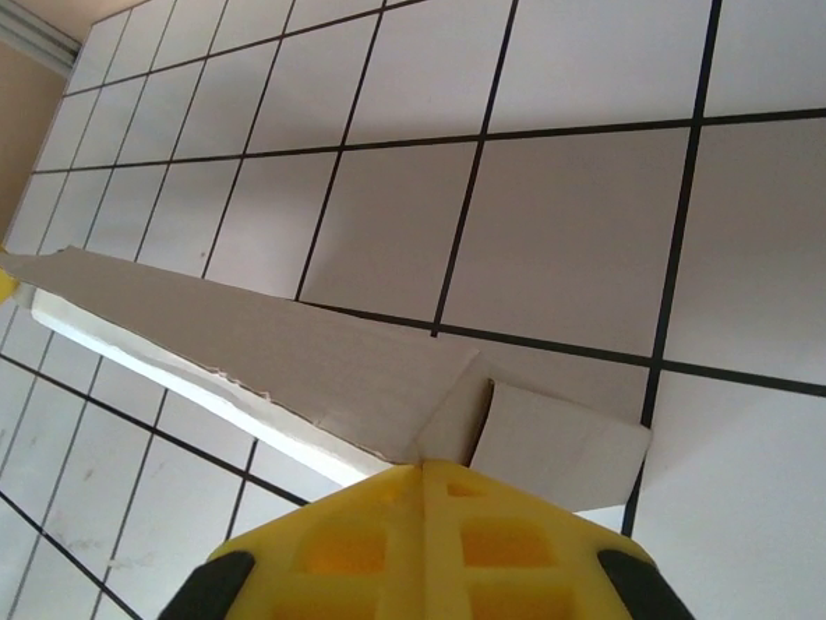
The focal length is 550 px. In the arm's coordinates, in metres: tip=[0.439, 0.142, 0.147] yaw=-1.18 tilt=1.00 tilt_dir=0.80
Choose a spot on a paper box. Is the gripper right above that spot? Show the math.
Paper box: at (352, 395)
Spot straight below the gripper: (602, 511)
Offset right in the picture ≈ -0.020 m
Offset up in the picture ≈ 0.020 m
Picture right, in the arm's axes = (cos(yaw), sin(yaw)) = (cos(-1.18), sin(-1.18)) = (0.381, -0.925)
Picture up, in the arm's axes = (-sin(yaw), cos(yaw)) = (0.925, 0.381)
Move = offset right * picture right + offset up * picture up = -0.020 * (0.381, -0.925) + 0.020 * (0.925, 0.381) = (0.011, 0.026) m
Target = tip + move = (0.439, 0.142) + (0.011, 0.026) = (0.450, 0.168) m
Length of the move = sqrt(0.011^2 + 0.026^2) = 0.028 m
Lined up (within 0.02 m)? 0.028 >= 0.02, so no
